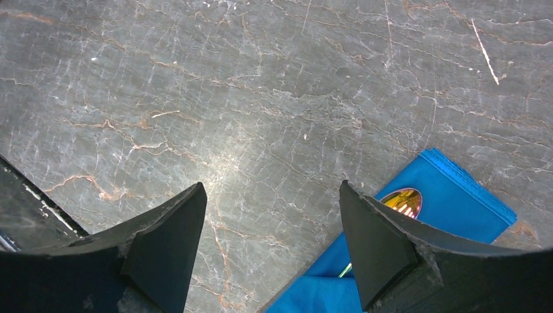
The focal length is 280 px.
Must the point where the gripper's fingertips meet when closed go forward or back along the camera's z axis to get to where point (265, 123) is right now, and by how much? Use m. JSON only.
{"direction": "forward", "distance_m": 0.143}

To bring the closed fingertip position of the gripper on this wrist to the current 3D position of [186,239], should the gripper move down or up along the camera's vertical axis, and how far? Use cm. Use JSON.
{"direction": "down", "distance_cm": 1.7}

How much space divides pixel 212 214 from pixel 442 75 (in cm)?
26.6

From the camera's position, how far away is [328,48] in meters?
0.290

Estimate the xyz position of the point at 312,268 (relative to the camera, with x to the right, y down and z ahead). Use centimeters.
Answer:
(3.5, 10.4, 26.4)

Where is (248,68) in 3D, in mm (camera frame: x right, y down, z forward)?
(-29, -96, 301)

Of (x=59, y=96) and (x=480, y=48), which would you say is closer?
(x=480, y=48)

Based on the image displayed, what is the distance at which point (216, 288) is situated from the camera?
11.19 inches

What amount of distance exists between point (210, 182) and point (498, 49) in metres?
0.310

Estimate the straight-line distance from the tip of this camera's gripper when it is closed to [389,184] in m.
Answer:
0.155

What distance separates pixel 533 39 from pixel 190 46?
1.116 feet

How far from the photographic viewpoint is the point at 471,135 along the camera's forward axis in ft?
0.859

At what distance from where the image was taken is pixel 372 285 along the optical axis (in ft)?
0.330

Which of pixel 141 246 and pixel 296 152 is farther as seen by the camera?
pixel 296 152

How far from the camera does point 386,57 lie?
0.280 metres

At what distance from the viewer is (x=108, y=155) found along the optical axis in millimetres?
317

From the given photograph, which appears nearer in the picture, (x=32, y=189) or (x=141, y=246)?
(x=141, y=246)

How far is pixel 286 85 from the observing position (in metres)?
0.293

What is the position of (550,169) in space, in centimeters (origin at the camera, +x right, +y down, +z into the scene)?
(24.5, 1.0, 25.0)

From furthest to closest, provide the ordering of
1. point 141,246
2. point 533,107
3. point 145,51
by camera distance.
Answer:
point 145,51 > point 533,107 > point 141,246

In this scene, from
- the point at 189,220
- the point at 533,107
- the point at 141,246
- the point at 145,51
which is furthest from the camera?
the point at 145,51

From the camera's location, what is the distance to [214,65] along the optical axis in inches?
12.11

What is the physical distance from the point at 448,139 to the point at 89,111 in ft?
1.269

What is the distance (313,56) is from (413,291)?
10.28 inches

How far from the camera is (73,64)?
0.336 meters

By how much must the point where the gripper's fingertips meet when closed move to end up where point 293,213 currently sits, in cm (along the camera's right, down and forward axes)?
(2.0, 3.9, 13.0)

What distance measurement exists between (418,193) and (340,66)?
0.144 m
